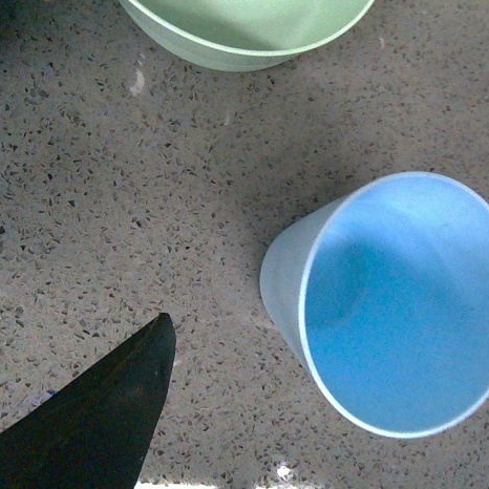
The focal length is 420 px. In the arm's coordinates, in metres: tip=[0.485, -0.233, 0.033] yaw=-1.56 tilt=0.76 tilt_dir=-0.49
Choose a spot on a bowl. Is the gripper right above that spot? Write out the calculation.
Bowl: at (225, 27)
Where the gripper would land: (232, 314)
Offset right in the image ≈ -0.012 m
Offset up in the image ≈ 0.126 m
Image right, in the arm's axes = (cos(yaw), sin(yaw)) = (cos(-1.56), sin(-1.56)) = (0.011, -1.000)
Image up, in the arm's axes = (-sin(yaw), cos(yaw)) = (1.000, 0.011)
Move = offset right × image right + offset up × image up = -0.012 × (0.011, -1.000) + 0.126 × (1.000, 0.011) = (0.126, 0.013) m
Target = tip + move = (0.485, -0.233) + (0.126, 0.013) = (0.611, -0.220) m
Length of the move = √(0.126² + 0.013²) = 0.127 m
Lined up (within 0.02 m)? 0.127 ≥ 0.02, so no
